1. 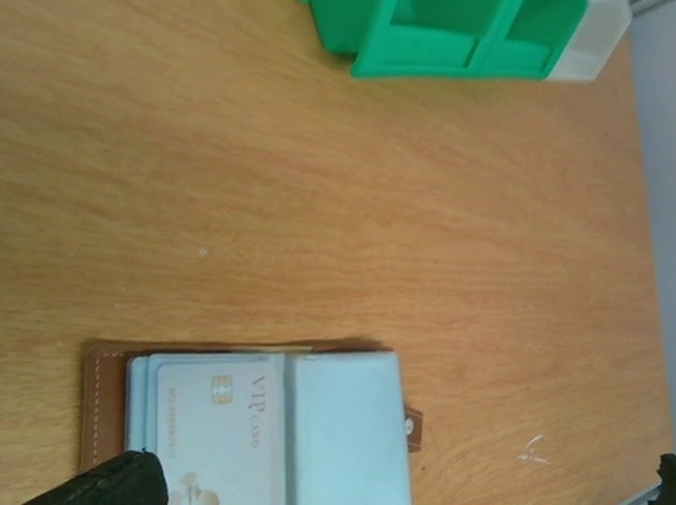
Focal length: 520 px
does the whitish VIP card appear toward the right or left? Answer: left
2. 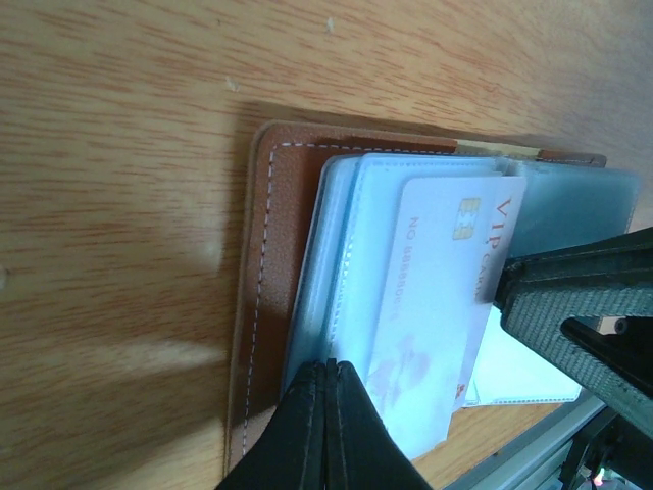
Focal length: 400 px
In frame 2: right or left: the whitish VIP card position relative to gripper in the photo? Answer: right
